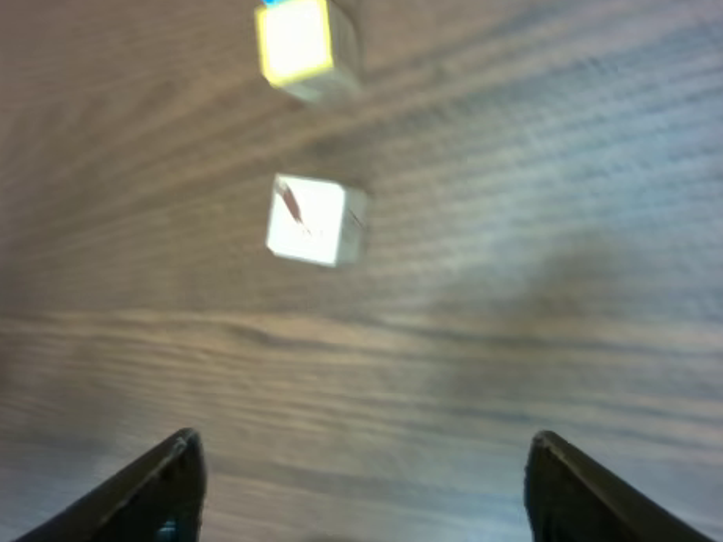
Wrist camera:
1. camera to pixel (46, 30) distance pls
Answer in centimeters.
About 29.7 centimeters.
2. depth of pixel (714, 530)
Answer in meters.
About 0.176 meters.
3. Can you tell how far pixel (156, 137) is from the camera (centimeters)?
About 26.6 centimeters.
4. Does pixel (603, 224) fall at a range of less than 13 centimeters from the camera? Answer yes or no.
No.
